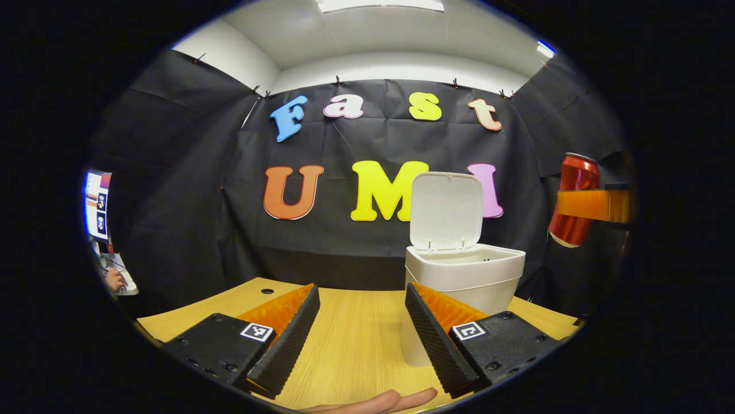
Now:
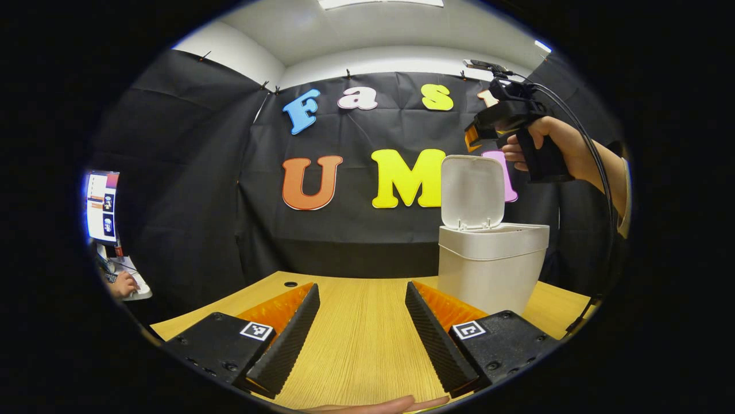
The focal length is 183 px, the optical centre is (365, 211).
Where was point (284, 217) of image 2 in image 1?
[264, 225]
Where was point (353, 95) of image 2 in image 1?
[340, 103]
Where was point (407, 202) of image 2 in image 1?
[386, 216]
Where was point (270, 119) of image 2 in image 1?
[257, 125]
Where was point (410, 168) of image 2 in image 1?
[390, 180]
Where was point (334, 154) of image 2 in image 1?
[316, 164]
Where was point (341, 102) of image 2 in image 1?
[327, 110]
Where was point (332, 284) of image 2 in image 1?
hidden
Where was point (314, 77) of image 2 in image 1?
[306, 83]
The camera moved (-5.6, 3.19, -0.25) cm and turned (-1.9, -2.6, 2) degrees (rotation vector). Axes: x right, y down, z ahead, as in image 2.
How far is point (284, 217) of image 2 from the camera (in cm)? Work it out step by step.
Match in image 1: (264, 225)
Lens distortion: too large to triangulate
Depth ≈ 74.6 cm
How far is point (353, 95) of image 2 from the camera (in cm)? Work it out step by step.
Match in image 1: (340, 103)
Lens distortion: too large to triangulate
Depth ≈ 82.0 cm
